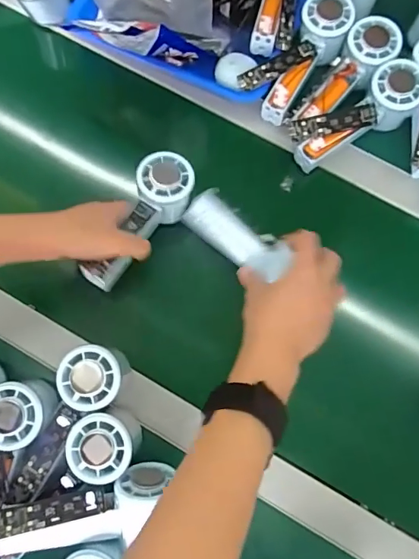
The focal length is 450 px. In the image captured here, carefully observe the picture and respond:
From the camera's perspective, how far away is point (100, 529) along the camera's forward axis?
14.88 inches

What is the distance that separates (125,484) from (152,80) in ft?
1.451

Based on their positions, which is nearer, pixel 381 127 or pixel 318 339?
pixel 318 339

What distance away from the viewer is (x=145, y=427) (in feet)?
1.478

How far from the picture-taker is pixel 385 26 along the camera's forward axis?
19.54 inches

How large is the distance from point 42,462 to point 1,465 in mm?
34

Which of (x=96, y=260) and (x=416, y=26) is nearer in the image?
(x=96, y=260)

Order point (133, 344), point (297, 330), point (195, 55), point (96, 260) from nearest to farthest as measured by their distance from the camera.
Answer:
point (297, 330)
point (96, 260)
point (195, 55)
point (133, 344)

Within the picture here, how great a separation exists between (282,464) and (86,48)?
53.1 cm

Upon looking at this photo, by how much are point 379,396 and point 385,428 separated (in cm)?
7.4

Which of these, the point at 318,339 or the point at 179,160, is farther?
the point at 179,160

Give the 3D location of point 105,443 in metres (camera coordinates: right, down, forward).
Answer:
(-0.090, 0.143, 0.388)

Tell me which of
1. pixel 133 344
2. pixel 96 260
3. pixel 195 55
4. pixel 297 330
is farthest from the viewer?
pixel 133 344

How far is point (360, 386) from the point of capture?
108.4 centimetres

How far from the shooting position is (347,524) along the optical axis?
0.433 metres

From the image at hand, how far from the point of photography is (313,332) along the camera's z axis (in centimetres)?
36.5

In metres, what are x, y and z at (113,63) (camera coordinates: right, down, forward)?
(-0.118, -0.264, 0.549)

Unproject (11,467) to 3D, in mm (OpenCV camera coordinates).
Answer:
(-179, 169, 400)

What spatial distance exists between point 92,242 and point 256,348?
0.582 feet

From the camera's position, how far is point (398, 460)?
3.172 feet

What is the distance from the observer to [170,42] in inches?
19.20

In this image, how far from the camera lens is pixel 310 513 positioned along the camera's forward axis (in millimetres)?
433

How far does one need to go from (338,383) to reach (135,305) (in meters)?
0.712
